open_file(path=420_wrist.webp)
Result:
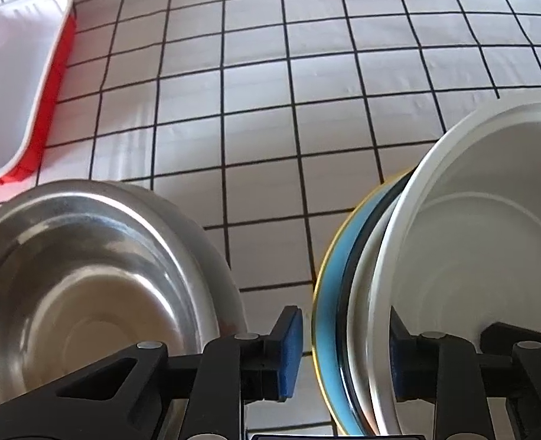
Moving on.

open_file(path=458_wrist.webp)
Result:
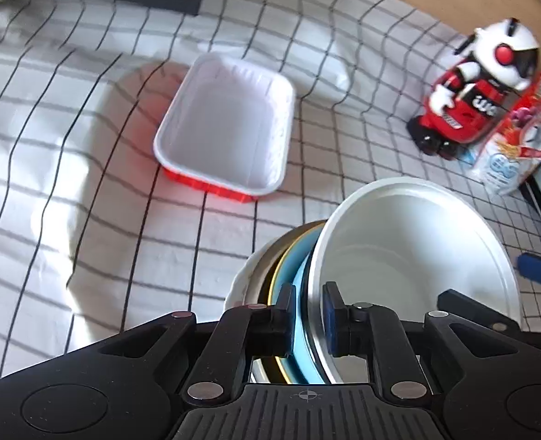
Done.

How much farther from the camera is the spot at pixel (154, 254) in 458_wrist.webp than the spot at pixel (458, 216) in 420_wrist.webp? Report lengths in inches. 3.9 in
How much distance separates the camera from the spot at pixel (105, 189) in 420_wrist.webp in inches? 8.2 in
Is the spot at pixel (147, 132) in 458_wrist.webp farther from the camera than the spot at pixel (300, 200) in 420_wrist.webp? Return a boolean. True
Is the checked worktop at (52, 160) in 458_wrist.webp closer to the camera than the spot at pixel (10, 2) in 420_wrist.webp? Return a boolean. True
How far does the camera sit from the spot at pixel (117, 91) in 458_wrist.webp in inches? 10.9 in
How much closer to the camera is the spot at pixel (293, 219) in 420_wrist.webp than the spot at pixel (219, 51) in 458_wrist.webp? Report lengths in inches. 4.8 in
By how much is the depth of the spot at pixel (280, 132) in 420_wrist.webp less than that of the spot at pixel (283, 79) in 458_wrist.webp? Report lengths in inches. 3.5 in
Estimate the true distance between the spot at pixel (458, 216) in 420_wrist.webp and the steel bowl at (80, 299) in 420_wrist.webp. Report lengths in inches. 8.3 in
